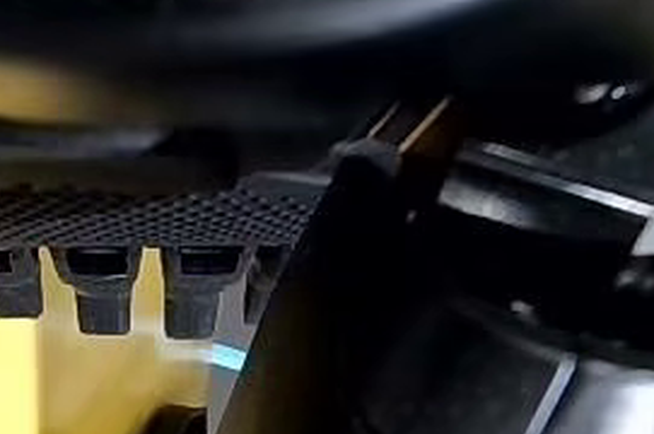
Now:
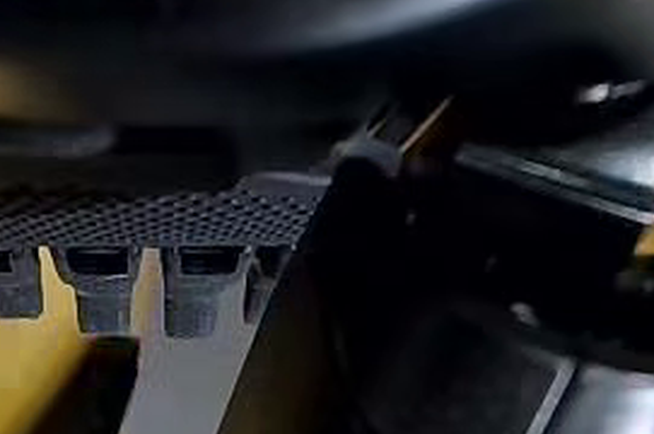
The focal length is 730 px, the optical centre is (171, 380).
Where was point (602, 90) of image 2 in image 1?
on the gripper
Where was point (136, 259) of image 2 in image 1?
on the gripper
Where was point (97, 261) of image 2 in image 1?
on the gripper
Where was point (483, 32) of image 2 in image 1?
on the gripper
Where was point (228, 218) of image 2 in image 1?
on the gripper
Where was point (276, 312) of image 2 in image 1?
on the gripper
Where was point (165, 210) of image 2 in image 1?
on the gripper
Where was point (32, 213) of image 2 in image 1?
on the gripper
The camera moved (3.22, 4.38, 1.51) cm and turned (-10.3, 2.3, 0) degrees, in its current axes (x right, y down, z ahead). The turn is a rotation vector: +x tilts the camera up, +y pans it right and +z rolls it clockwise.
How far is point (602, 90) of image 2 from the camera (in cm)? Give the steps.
In image 1: it moves with the camera, so can't triangulate
Depth ≈ 4.9 cm
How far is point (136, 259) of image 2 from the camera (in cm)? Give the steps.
In image 1: it moves with the camera, so can't triangulate
Depth ≈ 13.0 cm
